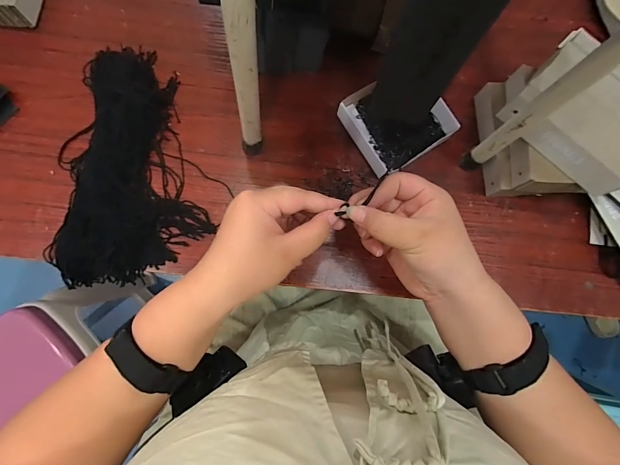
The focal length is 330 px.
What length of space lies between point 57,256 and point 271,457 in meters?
0.31

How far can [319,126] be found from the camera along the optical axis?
15.55 inches

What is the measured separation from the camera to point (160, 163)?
379 millimetres

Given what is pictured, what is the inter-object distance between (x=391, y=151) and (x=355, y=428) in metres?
0.30

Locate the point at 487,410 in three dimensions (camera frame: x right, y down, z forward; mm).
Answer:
(152, 153, 286)

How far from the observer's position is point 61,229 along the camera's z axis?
1.170 feet

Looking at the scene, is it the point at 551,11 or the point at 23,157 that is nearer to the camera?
the point at 23,157

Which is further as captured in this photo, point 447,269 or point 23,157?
point 23,157

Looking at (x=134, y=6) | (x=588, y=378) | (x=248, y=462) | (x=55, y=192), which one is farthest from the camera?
(x=588, y=378)

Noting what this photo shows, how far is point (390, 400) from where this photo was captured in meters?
0.21

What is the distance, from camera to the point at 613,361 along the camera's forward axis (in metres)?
1.19

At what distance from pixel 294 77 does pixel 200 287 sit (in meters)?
0.27

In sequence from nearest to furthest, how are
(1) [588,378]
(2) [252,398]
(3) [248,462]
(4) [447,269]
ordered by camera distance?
1. (3) [248,462]
2. (2) [252,398]
3. (4) [447,269]
4. (1) [588,378]

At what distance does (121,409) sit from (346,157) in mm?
322

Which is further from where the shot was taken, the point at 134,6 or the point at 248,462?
the point at 134,6

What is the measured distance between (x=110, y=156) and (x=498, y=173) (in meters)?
0.42

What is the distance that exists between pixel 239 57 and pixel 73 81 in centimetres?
27.3

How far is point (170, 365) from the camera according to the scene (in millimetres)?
254

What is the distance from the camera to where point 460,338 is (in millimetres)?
274

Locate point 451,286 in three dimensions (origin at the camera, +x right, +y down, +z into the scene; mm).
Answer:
(108, 41, 254)

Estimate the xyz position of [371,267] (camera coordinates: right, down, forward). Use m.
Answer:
(0.070, 0.039, 0.378)

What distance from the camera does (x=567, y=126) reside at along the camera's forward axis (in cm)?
31.0

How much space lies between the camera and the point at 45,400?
24.8 cm
